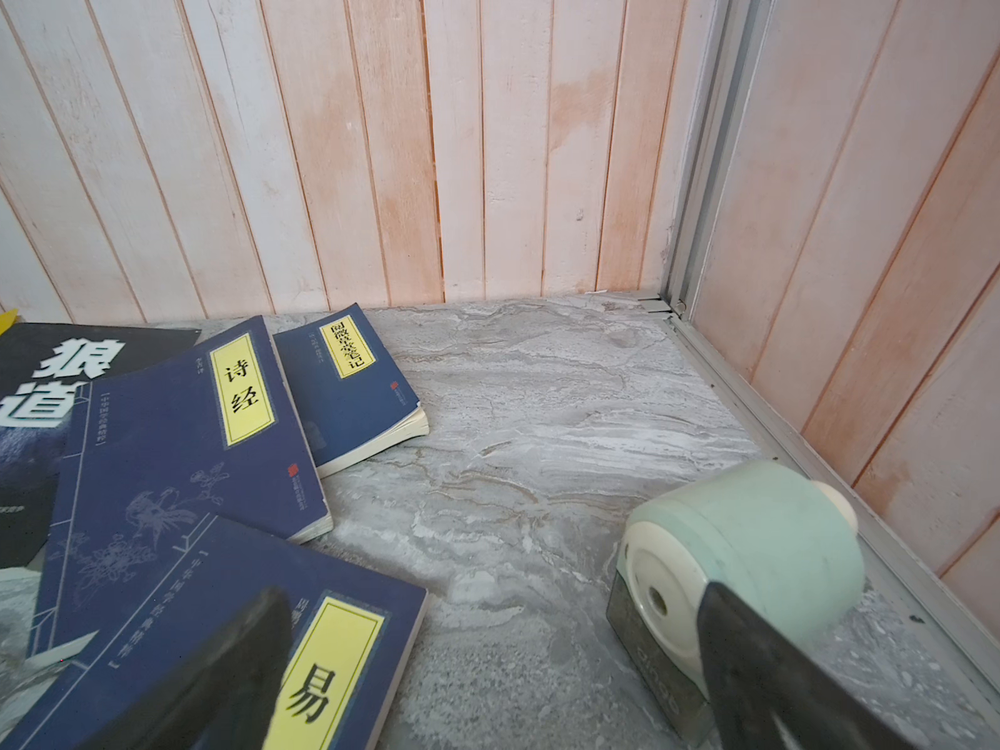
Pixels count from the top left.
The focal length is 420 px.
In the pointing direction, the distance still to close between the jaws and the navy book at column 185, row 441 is 15.8 cm.
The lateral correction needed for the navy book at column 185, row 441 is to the left.
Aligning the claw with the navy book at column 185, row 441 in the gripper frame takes 20.2 cm left and 7.1 cm down.
